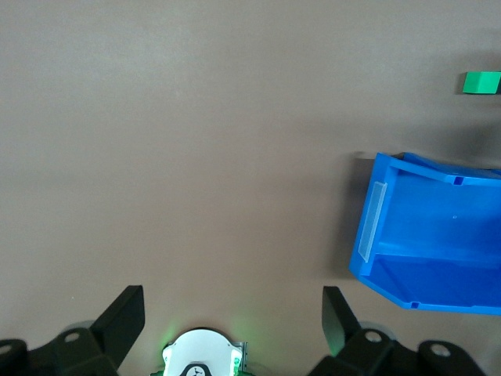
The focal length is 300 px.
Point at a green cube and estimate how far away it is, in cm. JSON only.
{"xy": [481, 82], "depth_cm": 49.3}
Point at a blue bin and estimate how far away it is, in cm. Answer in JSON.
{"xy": [373, 227], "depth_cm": 54.4}
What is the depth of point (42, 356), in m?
0.103
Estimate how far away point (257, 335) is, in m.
0.708
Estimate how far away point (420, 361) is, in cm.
9.7
